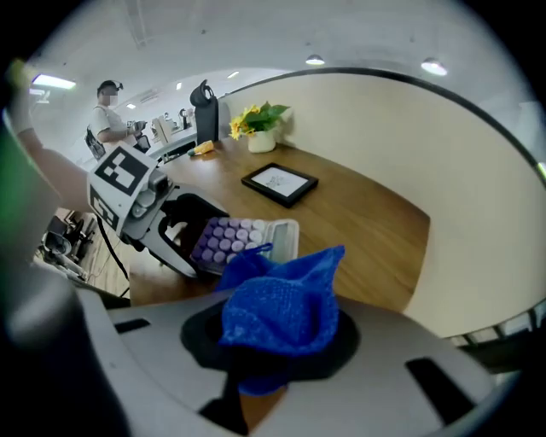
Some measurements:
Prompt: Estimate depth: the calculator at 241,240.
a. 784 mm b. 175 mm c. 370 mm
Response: b

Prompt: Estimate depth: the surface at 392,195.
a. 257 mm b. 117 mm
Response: a

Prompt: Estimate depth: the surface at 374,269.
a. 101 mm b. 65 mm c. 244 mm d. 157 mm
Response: d

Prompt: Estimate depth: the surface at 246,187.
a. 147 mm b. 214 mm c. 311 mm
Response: c

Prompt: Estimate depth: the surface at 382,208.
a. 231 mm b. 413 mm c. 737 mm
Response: a

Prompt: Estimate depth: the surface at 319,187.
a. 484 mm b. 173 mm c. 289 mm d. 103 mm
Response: c

